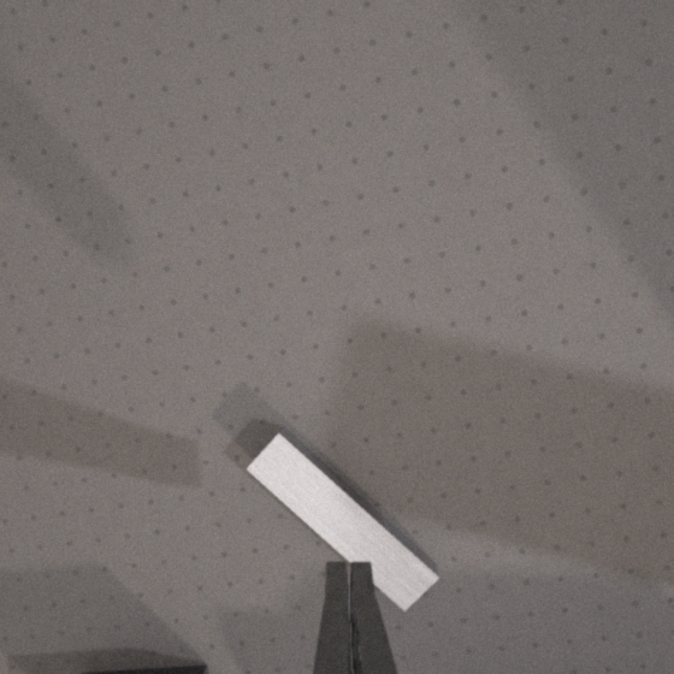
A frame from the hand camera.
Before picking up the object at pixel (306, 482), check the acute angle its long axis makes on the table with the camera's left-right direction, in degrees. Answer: about 42 degrees
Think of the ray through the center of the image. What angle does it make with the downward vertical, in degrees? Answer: about 8 degrees
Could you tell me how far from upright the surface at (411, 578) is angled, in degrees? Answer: about 90 degrees
